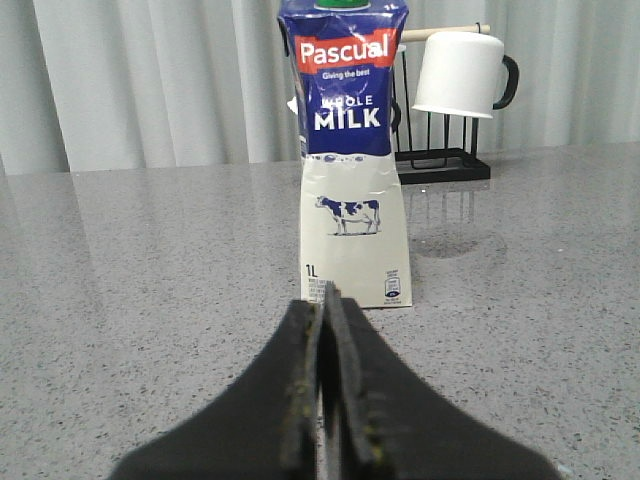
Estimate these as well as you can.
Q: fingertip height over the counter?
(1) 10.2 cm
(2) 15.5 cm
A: 1
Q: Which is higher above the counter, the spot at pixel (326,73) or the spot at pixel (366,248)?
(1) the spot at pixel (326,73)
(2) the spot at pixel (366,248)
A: 1
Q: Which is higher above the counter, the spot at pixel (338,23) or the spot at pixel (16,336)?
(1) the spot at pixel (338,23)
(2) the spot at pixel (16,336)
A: 1
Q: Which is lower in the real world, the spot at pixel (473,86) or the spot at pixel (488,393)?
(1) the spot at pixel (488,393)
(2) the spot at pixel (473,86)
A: 1
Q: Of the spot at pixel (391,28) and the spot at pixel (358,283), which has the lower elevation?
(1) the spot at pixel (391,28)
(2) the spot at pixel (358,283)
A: 2
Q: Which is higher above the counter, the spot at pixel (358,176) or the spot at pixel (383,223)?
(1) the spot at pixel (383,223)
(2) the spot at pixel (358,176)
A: 2
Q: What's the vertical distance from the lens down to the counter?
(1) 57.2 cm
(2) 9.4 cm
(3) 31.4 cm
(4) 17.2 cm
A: 4
